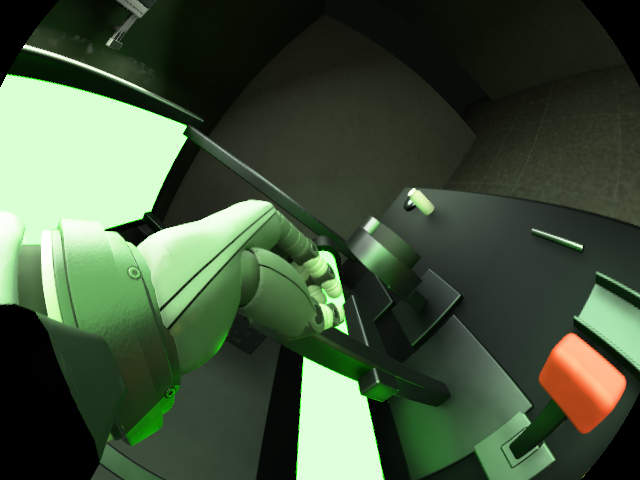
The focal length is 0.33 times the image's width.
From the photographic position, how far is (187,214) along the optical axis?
225.7 cm

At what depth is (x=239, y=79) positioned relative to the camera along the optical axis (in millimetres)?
1686

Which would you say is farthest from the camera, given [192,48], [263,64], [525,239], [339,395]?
[263,64]

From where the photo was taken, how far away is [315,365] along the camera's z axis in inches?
11.50

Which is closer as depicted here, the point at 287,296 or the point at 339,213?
the point at 287,296

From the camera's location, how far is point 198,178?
2.155 metres

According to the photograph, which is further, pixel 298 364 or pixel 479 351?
pixel 298 364

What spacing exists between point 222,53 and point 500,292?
2.222m

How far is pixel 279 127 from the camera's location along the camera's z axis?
6.710 feet

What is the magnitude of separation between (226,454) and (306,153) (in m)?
2.789

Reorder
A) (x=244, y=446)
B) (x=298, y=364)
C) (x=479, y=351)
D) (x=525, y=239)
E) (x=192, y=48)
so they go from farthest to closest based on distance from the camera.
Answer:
(x=244, y=446)
(x=192, y=48)
(x=298, y=364)
(x=525, y=239)
(x=479, y=351)

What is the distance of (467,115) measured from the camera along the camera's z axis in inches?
103.21

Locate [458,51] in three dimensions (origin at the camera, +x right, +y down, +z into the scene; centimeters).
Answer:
(194.6, -264.8, 169.3)

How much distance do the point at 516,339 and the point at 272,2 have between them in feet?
8.085

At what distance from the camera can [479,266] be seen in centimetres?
38.8

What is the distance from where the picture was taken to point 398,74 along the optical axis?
1.873 m

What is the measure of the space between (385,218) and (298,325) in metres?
1.067

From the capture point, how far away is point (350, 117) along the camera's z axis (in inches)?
79.83

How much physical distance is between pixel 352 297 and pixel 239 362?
1.950 meters

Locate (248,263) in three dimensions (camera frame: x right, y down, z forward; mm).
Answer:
(-26, 9, 75)

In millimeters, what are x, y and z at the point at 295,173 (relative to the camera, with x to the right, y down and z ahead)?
(-259, -704, 2177)

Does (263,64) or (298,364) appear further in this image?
(263,64)

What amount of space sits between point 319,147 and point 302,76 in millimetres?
894
